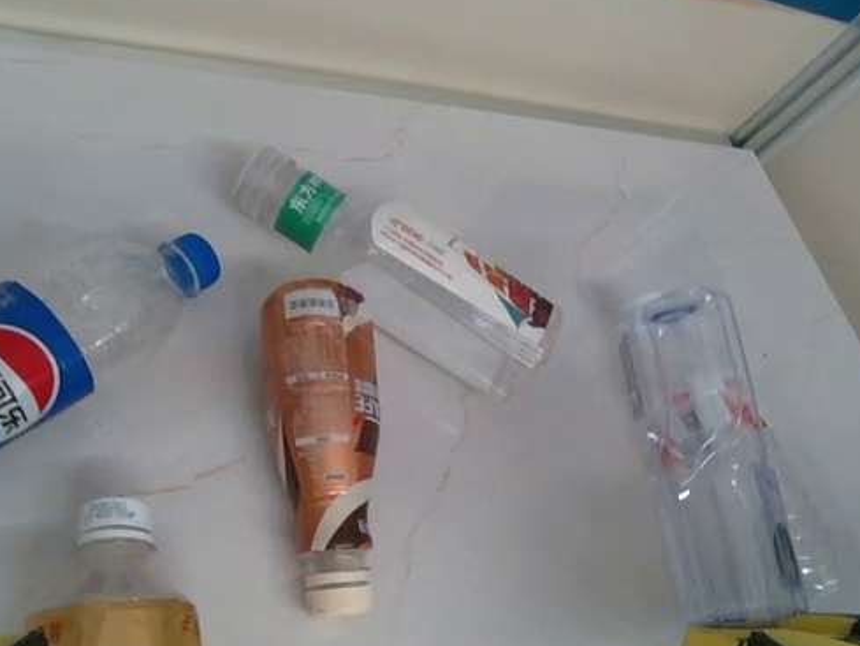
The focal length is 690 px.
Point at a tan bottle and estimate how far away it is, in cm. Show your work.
Location: (319, 344)
Endpoints: (315, 280), (335, 613)
Span in pixels = √((335 − 315)² + (613 − 280)²) = 334 px
True span ≈ 16.2 cm
Depth = focal length × true span ÷ span in pixels = 690 × 16.2 ÷ 334 = 33.5 cm
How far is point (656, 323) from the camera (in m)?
0.48
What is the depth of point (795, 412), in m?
0.58
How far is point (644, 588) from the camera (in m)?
0.43
